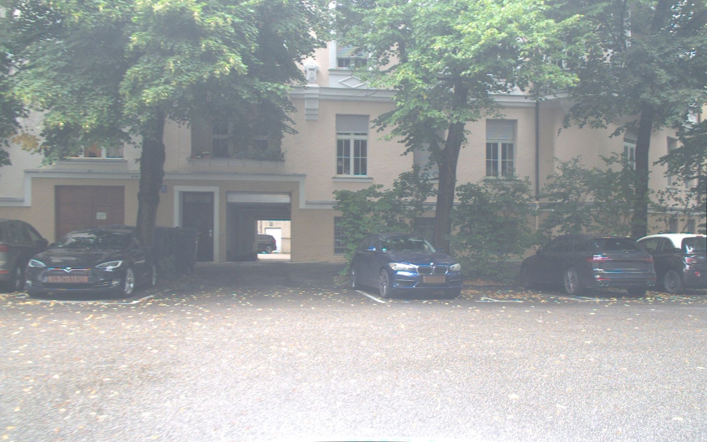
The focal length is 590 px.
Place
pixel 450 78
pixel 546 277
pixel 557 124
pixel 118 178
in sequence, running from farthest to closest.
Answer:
pixel 118 178 → pixel 557 124 → pixel 546 277 → pixel 450 78

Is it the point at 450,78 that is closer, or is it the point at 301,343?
the point at 301,343

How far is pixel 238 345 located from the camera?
724cm

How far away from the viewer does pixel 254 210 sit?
2894cm

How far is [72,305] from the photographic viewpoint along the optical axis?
11.0 m

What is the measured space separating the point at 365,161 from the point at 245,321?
15.6m

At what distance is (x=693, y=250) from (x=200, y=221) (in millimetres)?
16607

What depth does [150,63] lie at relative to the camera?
33.8ft

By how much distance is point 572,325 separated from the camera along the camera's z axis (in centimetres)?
890

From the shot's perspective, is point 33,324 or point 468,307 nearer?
point 33,324

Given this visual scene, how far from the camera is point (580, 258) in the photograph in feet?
45.4

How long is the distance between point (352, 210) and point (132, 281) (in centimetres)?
640

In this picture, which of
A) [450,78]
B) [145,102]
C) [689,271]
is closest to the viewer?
[145,102]

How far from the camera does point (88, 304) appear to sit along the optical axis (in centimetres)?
1123

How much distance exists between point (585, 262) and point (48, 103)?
11.5 meters

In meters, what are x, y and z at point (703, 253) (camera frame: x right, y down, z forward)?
(8.30, 0.82, 14.36)

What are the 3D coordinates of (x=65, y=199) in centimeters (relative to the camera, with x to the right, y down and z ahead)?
(-1089, -63, 2202)

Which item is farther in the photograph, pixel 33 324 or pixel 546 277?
pixel 546 277

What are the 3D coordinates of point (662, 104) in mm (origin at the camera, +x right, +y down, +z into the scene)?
(7669, -2713, 15048)

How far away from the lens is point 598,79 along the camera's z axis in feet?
65.5

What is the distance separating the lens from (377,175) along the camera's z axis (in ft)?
77.3

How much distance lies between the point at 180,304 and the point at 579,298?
8270mm

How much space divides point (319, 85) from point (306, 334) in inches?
655
